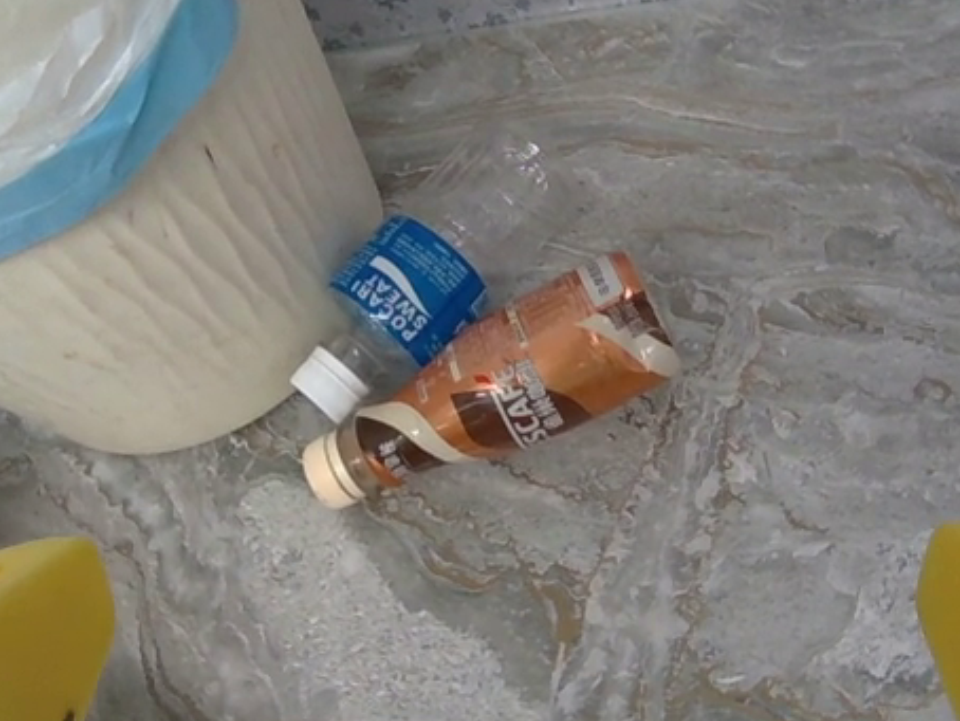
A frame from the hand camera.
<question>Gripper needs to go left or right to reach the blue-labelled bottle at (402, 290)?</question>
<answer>Should be left.</answer>
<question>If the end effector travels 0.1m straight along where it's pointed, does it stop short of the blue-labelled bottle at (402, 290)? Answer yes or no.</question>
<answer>yes</answer>
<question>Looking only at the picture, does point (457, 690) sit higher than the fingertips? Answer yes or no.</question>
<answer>No.</answer>
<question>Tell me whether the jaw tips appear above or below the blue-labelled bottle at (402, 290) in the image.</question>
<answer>The jaw tips appear below the blue-labelled bottle at (402, 290) in the image.</answer>
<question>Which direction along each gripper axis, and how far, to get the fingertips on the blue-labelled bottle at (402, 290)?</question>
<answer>Shift 0.044m to the left, 0.091m down and 0.246m forward.</answer>
